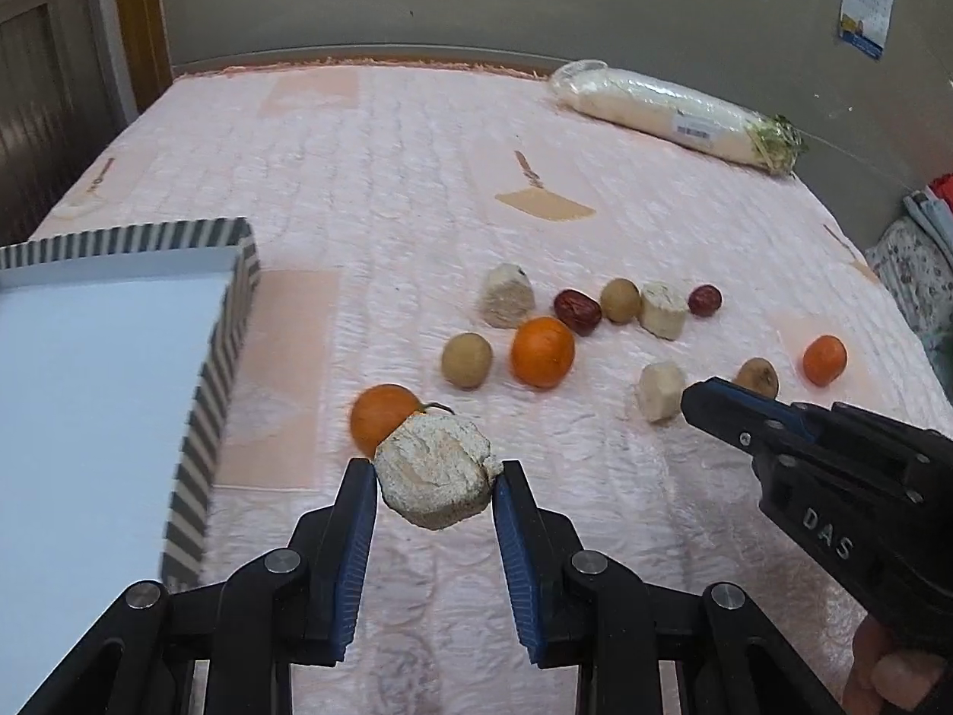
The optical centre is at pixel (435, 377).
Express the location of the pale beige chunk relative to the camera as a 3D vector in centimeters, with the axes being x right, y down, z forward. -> (0.1, 2.8, 11.2)
